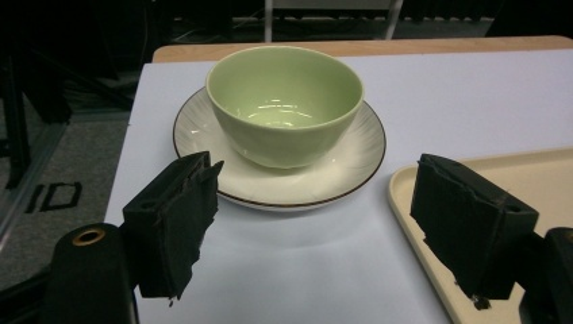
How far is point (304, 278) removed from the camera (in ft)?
0.64

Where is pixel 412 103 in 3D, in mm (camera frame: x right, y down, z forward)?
(150, -70, 348)

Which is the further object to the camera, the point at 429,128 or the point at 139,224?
the point at 429,128

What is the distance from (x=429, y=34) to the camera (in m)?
2.11

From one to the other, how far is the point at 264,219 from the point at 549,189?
0.25 m

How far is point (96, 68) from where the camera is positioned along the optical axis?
1193mm

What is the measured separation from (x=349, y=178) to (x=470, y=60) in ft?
1.14

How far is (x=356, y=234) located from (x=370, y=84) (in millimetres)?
224

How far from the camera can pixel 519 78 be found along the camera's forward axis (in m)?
0.41

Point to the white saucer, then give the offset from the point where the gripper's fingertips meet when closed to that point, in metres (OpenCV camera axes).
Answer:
(204, 128), offset (-0.086, -0.039, 0.161)

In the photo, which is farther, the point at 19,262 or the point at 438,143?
the point at 19,262

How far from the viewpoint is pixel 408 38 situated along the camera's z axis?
2.02 m

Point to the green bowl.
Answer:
(284,101)

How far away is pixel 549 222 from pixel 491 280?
0.23 meters

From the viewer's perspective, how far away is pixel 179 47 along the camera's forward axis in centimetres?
45.0

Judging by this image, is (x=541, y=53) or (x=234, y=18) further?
(x=234, y=18)

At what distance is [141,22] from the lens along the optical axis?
3.986 ft

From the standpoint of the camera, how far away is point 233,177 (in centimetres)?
24.2

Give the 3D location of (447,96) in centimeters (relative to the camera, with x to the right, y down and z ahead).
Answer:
(20.2, -8.2, 36.5)
